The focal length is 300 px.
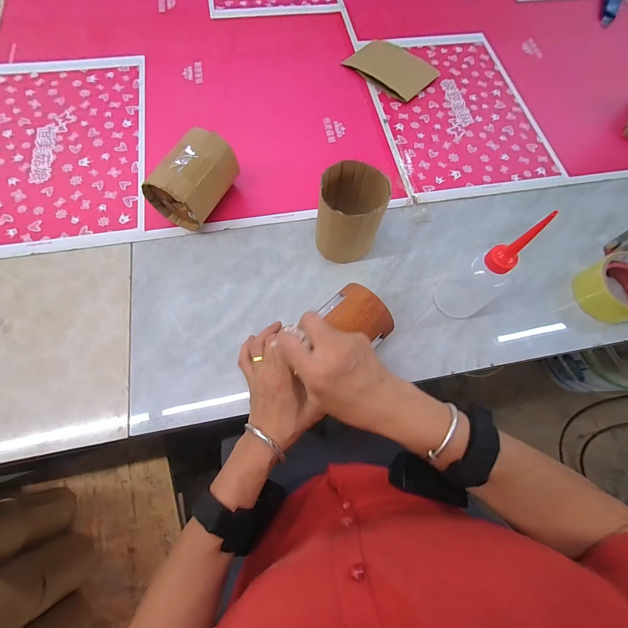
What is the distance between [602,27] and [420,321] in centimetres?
87.8

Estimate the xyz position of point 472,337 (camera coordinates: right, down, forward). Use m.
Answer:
(0.219, 0.033, 0.416)

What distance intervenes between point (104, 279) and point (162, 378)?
169mm

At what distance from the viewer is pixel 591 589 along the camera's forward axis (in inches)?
6.01

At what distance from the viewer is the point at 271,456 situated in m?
0.30

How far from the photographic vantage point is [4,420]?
13.90 inches

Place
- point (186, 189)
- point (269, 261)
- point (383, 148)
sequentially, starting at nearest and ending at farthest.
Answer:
point (186, 189) → point (269, 261) → point (383, 148)

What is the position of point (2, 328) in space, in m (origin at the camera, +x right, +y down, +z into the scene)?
(-0.404, 0.019, 0.390)

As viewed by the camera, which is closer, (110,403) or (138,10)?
(110,403)

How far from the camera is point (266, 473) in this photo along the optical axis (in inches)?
11.73

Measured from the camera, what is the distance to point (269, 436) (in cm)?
30.6

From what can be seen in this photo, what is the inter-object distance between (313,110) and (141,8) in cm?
46.2

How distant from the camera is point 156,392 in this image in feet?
1.22

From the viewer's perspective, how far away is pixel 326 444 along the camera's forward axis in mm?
460

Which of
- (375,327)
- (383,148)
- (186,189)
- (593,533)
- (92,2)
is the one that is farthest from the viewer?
(92,2)

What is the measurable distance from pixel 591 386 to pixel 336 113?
1215 millimetres

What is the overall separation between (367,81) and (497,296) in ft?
1.56

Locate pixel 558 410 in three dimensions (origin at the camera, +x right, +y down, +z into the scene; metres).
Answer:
(0.877, 0.347, 1.079)

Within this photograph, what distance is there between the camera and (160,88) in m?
0.56

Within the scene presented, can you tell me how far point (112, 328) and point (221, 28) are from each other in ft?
2.17

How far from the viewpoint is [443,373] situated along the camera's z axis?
15.38 inches

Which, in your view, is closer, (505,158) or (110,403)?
(110,403)

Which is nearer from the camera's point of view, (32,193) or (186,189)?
(186,189)
